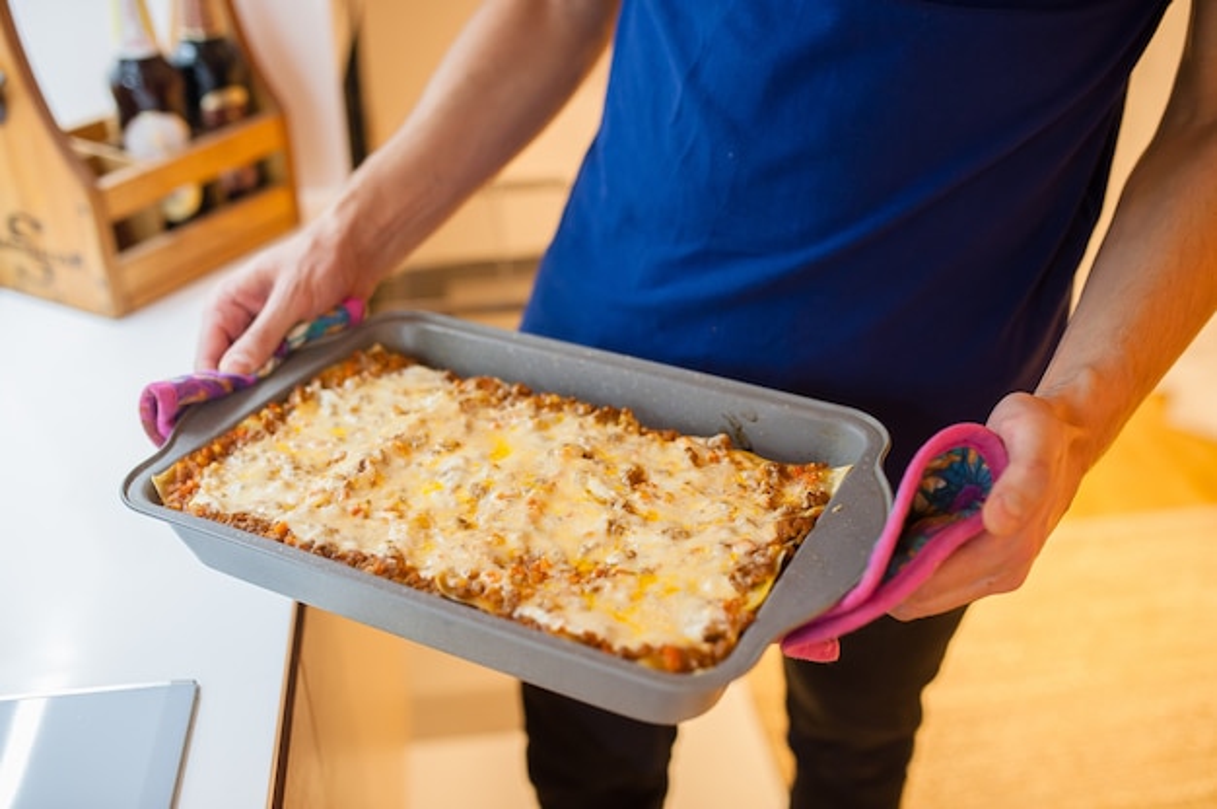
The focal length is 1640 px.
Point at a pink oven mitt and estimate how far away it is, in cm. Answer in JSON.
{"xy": [912, 533], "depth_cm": 75.9}
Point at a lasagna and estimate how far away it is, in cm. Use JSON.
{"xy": [516, 504], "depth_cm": 84.5}
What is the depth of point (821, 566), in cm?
77.4
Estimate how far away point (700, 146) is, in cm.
90.5
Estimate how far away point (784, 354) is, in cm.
92.6
